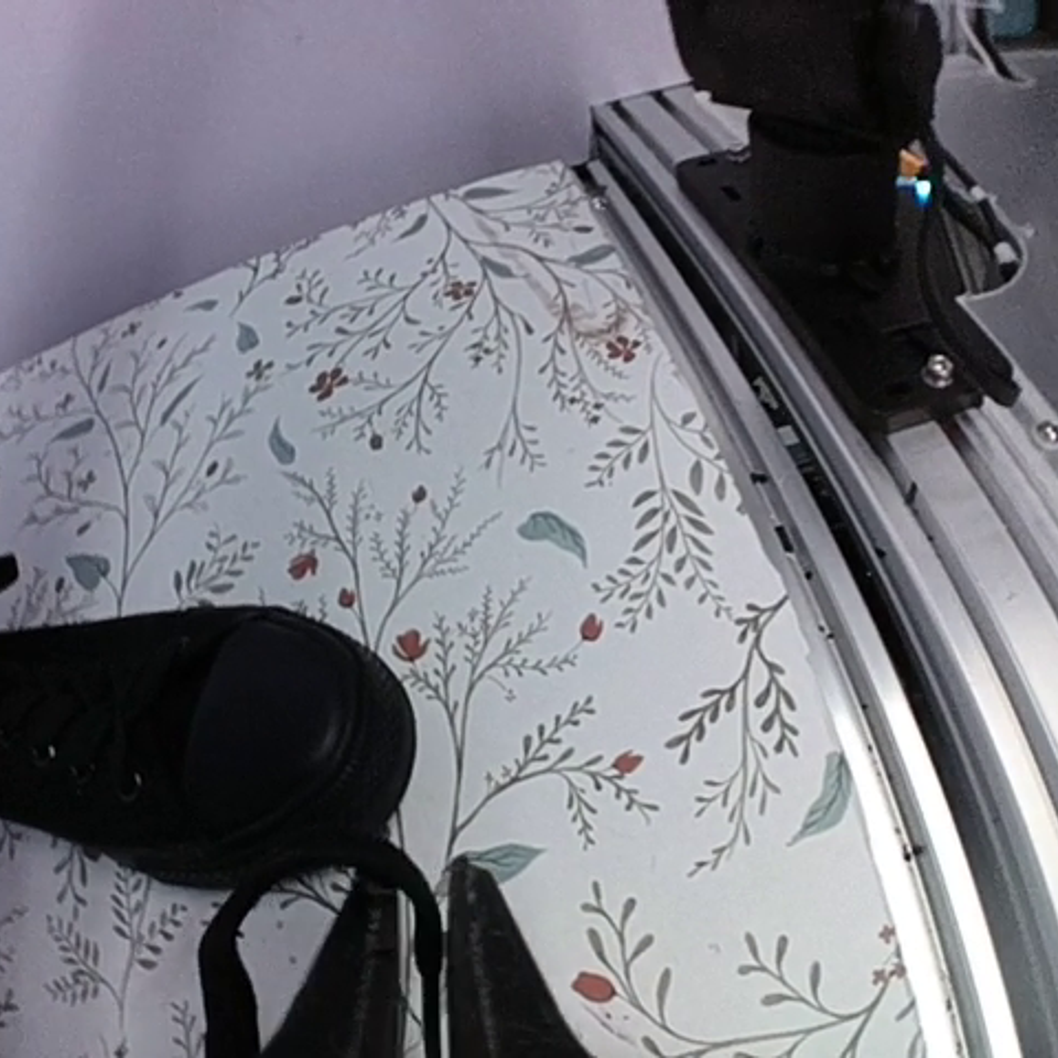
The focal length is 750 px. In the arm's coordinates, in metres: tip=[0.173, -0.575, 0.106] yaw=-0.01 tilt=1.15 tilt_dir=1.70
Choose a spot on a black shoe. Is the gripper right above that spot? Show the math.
Black shoe: at (181, 739)
Spot straight below the gripper: (541, 960)
Error right in the picture ≈ -0.084 m
Error up in the picture ≈ 0.054 m
Picture right, in the arm's axes = (cos(yaw), sin(yaw)) = (cos(-0.01), sin(-0.01)) = (1.000, -0.010)
Picture up, in the arm's axes = (-sin(yaw), cos(yaw)) = (0.010, 1.000)
Move = error right × picture right + error up × picture up = -0.084 × (1.000, -0.010) + 0.054 × (0.010, 1.000) = (-0.083, 0.055) m
Target = tip + move = (0.173, -0.575) + (-0.083, 0.055) = (0.090, -0.520) m
Distance to move = √((-0.083)² + 0.055²) = 0.100 m
Lined up (within 0.02 m)? 0.100 ≥ 0.02, so no
